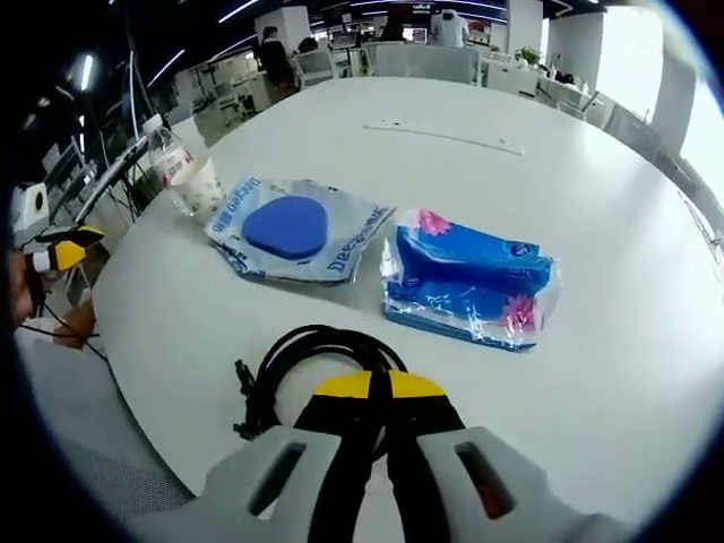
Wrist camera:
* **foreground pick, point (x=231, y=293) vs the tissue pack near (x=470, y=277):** the tissue pack near (x=470, y=277)
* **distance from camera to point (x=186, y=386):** 5.7 inches
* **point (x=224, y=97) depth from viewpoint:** 110.9 inches
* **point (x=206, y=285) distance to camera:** 8.3 inches
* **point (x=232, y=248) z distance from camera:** 8.8 inches
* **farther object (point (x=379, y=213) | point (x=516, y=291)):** point (x=379, y=213)
